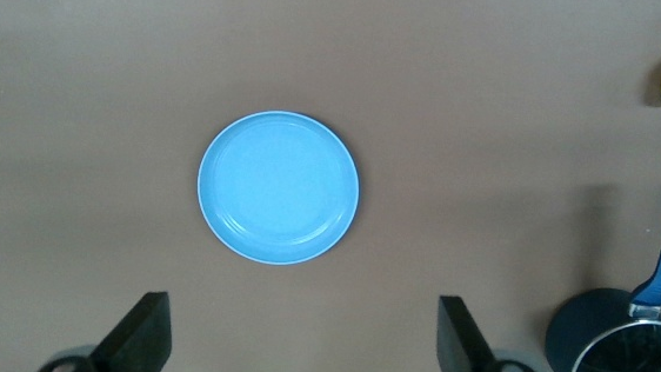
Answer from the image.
the blue plate est. width: 199 mm
